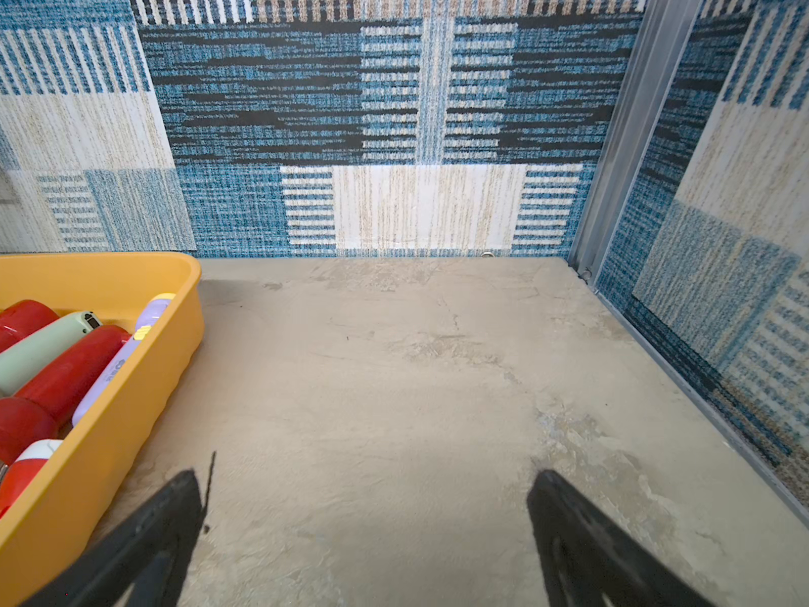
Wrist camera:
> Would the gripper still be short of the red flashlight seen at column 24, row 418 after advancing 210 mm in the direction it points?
nope
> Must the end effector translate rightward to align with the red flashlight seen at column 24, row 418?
nope
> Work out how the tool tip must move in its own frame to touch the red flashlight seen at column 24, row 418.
left 218 mm; down 70 mm; forward 97 mm
